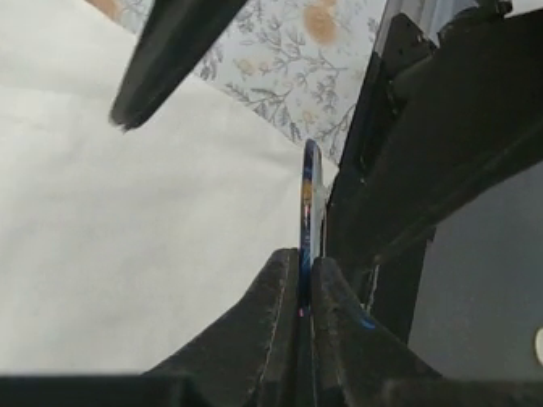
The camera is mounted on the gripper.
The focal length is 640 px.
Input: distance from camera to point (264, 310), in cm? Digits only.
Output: 10.6
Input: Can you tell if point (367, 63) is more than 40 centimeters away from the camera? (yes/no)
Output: Yes
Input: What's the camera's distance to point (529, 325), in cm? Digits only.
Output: 67.1
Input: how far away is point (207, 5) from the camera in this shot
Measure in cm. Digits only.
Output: 11.4
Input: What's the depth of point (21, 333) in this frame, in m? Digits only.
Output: 0.353
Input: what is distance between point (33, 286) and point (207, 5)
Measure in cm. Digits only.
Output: 28.8
